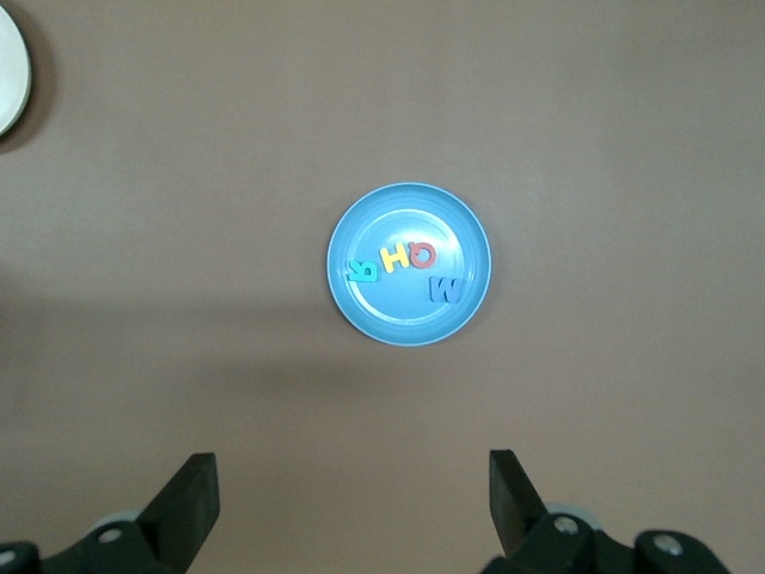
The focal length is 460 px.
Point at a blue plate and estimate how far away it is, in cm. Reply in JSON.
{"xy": [408, 256], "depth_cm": 57.3}
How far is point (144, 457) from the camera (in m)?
0.609
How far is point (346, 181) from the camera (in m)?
0.575
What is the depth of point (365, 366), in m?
0.593
